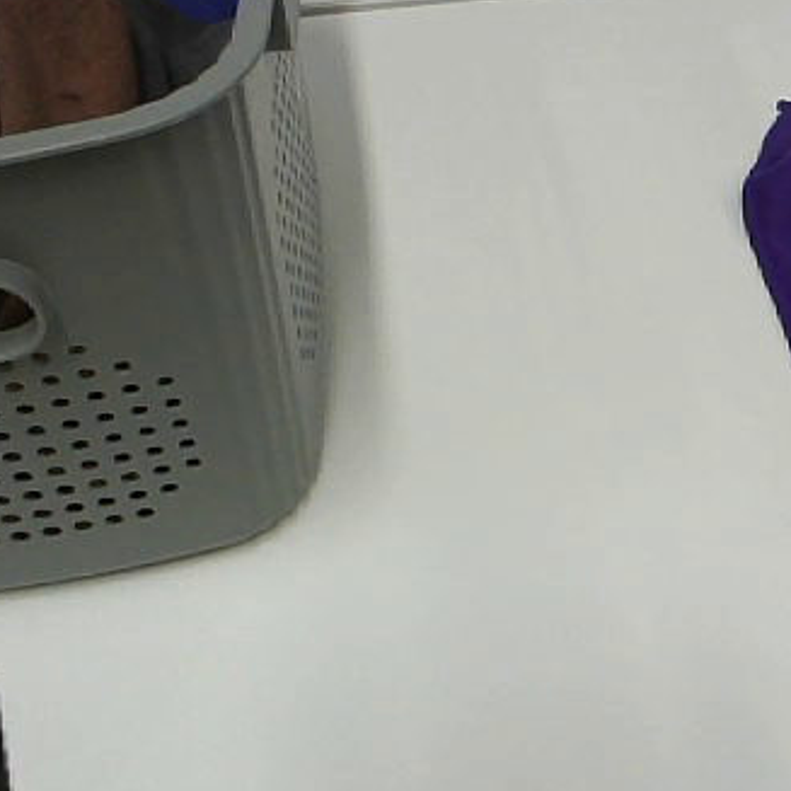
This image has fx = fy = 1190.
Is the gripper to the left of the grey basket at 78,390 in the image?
no

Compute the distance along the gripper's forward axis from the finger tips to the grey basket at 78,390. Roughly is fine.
roughly 24cm

